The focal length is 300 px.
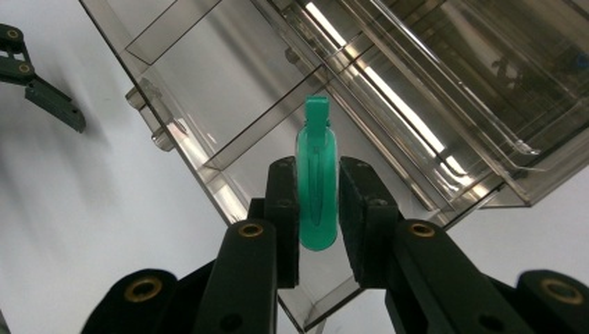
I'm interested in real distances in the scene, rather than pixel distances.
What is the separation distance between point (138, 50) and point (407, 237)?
145 millimetres

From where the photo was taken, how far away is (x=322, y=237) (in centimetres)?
9.8

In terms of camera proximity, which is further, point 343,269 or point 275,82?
point 275,82

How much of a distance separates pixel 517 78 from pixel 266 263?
0.675 feet

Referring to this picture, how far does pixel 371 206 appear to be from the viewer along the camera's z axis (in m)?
0.07

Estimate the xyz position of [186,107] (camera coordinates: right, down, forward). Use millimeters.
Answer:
(-80, -44, 225)

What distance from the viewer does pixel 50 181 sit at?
0.23 metres

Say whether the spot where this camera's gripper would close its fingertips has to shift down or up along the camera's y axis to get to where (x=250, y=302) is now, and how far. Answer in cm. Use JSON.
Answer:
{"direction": "down", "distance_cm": 1.6}

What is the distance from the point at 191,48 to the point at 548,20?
0.24 meters

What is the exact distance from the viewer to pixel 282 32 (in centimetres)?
22.1

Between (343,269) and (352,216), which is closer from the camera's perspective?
(352,216)

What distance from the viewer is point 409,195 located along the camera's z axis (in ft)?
0.61

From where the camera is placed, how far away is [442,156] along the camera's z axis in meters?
0.19

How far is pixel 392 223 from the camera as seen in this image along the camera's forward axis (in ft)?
0.24

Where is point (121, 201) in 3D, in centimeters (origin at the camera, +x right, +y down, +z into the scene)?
(-12.7, 2.5, 22.2)

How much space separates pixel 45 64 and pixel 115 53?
0.604 ft

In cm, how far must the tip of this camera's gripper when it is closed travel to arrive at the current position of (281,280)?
4.3

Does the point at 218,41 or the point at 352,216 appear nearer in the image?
the point at 352,216

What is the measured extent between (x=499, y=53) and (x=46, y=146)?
33.8cm

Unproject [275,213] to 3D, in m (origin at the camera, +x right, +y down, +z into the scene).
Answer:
(-0.005, 0.012, 0.075)

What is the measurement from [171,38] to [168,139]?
5.9cm

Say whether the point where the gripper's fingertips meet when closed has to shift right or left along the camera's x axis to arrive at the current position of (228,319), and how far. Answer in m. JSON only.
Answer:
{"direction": "left", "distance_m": 0.019}

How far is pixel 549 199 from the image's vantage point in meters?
0.17

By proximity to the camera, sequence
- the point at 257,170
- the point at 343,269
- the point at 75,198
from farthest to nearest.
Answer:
1. the point at 75,198
2. the point at 257,170
3. the point at 343,269

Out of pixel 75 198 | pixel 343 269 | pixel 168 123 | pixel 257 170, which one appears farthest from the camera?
pixel 75 198

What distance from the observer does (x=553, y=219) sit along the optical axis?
6.76 inches

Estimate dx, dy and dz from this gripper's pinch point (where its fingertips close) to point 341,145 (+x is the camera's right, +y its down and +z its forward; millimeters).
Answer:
(22, -21, 87)
